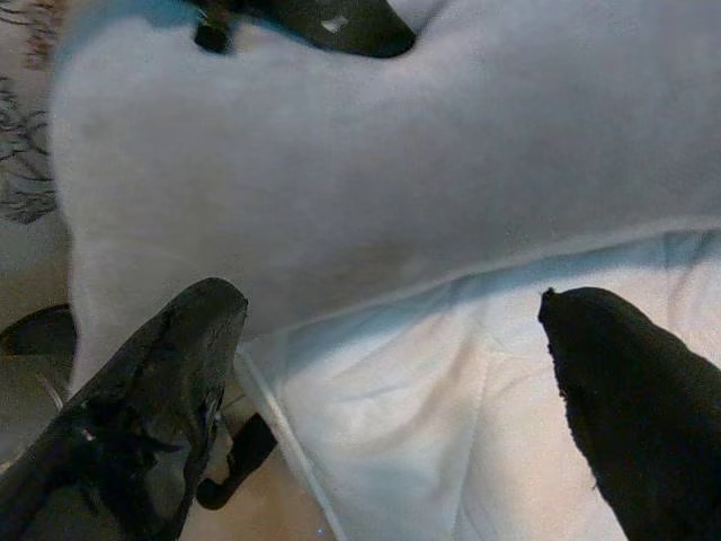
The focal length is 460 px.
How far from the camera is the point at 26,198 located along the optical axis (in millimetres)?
323

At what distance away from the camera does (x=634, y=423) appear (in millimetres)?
70

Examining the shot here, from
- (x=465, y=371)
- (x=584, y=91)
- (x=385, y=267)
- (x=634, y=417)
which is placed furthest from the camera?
(x=465, y=371)

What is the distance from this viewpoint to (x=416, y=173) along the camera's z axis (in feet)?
0.520

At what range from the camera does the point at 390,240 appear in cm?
17.0

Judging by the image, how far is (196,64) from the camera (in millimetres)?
162

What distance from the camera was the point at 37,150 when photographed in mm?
293

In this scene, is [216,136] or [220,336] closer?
[220,336]

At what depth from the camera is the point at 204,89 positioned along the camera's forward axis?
0.159 m

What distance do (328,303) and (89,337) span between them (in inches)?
3.67

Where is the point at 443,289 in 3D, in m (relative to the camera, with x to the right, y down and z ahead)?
(0.047, 0.012, 0.255)

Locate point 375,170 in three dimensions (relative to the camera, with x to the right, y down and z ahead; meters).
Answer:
(0.006, -0.033, 0.158)

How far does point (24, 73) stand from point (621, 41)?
0.956 ft

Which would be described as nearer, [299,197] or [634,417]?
[634,417]

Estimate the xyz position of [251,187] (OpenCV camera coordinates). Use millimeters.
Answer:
(-37, -28, 162)

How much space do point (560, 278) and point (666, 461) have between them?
0.197m

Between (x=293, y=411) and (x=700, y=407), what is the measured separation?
233 millimetres

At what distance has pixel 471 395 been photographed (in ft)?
0.755

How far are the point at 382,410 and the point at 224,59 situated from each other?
0.178 meters

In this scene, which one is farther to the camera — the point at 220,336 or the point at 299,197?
the point at 299,197

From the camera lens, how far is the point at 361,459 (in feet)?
0.793

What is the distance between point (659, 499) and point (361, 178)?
121 millimetres

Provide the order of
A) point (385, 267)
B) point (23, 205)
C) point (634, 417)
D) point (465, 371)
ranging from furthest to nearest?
point (23, 205), point (465, 371), point (385, 267), point (634, 417)
